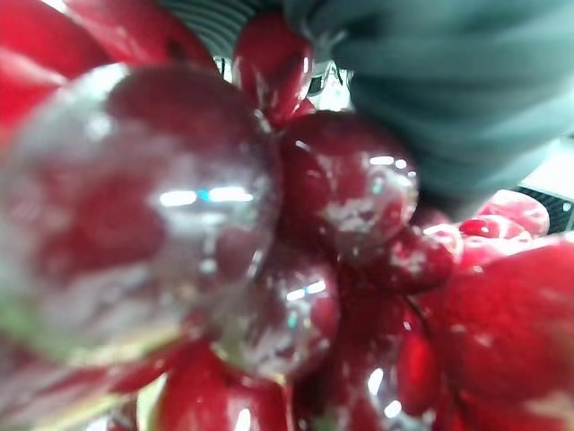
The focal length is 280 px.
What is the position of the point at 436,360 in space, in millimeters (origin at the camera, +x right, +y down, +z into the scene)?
(33, 29, 64)

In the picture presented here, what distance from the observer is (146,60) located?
4.8cm

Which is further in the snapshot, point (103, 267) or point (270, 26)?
point (270, 26)

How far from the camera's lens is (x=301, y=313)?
0.054 m

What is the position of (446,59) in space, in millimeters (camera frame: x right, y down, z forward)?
(26, -29, 47)

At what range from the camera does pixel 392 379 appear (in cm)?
5.8

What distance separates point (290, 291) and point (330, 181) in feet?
0.074

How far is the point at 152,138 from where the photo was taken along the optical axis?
0.042 metres

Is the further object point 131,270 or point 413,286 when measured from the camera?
point 413,286

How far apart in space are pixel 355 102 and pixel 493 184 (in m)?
0.036

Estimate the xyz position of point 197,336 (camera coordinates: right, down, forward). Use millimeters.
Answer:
(-18, 20, 53)

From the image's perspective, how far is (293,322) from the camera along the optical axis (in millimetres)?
53

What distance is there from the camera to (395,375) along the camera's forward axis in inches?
2.30

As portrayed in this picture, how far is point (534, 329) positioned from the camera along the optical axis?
54 mm

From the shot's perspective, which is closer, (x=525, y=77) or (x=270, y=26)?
(x=525, y=77)

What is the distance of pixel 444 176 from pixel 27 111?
0.076 metres

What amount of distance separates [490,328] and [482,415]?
0.067 feet

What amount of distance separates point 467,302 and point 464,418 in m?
0.027

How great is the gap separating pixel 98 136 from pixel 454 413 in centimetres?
8.9

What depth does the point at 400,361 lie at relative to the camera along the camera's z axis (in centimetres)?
5.9

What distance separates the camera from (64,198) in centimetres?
3.9
